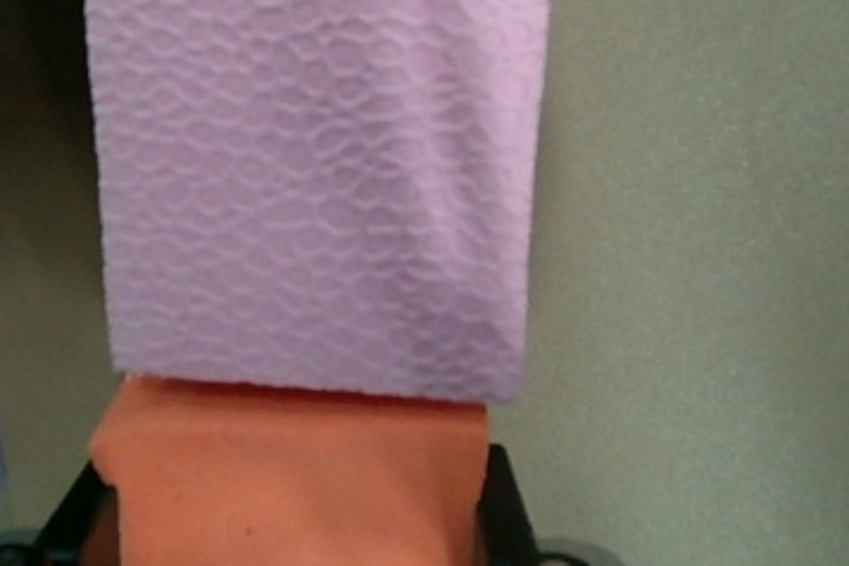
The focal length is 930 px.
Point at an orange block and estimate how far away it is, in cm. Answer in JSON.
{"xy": [284, 564], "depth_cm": 13.7}
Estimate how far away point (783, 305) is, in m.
0.181
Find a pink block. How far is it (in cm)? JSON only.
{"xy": [307, 186], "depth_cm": 12.1}
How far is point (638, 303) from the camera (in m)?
0.185
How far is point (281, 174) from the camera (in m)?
0.121
